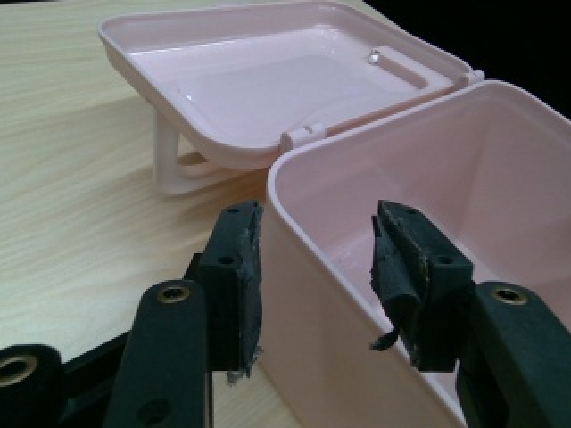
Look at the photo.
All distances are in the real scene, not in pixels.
The distance separating the spot at (x=57, y=336) and the spot at (x=304, y=197) is roughly 156 mm.
Between the spot at (x=347, y=95) and the spot at (x=57, y=336), the one more in the foreground is the spot at (x=57, y=336).
Between the spot at (x=56, y=209) and the spot at (x=148, y=154), the more distant from the lens is the spot at (x=148, y=154).
The distance between the camera and the spot at (x=348, y=341) comes out to 138 mm.
The spot at (x=304, y=197) lies at roughly 193 mm from the camera.
